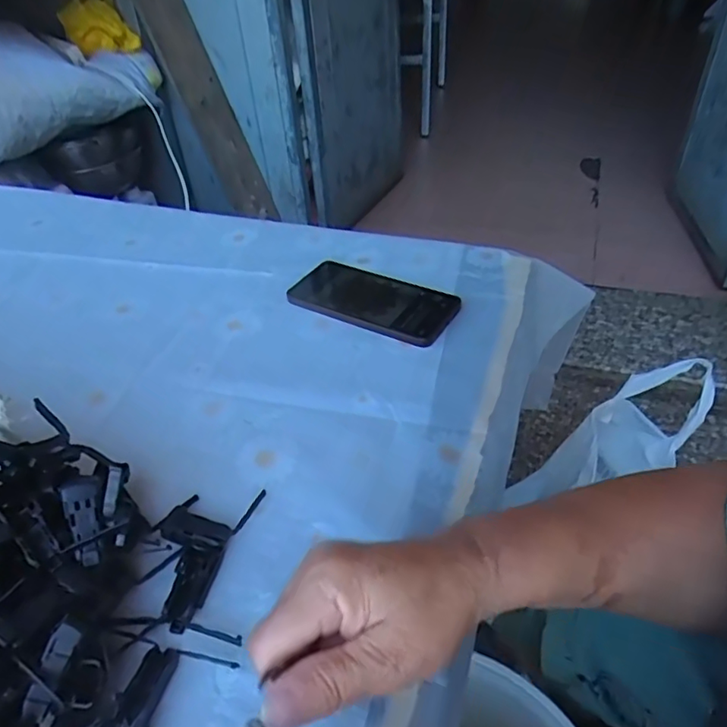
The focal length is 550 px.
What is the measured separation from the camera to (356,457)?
401 mm

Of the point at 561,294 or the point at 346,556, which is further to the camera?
the point at 561,294

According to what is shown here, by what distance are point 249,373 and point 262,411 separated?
50 millimetres

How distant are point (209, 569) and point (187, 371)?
0.201 m

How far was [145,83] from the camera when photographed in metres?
1.290

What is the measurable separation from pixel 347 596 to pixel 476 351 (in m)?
0.294

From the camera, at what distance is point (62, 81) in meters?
1.091

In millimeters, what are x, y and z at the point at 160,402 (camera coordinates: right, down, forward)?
(-170, 33, 457)

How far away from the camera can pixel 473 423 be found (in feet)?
1.384

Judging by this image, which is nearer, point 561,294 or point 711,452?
point 561,294

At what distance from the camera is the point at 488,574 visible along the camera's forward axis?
256mm

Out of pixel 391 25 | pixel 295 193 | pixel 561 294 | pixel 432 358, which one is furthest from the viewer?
pixel 391 25

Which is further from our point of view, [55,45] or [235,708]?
[55,45]

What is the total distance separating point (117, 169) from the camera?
4.512 ft

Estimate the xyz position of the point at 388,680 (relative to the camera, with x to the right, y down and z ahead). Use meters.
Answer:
(0.010, 0.130, 0.224)

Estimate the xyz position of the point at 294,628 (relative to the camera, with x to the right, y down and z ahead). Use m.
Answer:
(-0.029, 0.113, 0.232)

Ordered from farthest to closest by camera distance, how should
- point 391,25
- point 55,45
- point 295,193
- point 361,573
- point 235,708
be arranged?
point 391,25
point 295,193
point 55,45
point 235,708
point 361,573

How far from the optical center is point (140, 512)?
371 mm

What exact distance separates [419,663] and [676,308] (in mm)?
1237

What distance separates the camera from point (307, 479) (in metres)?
0.387

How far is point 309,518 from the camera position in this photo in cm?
36.7

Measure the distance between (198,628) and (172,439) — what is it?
0.156m

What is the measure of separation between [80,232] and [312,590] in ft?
2.077
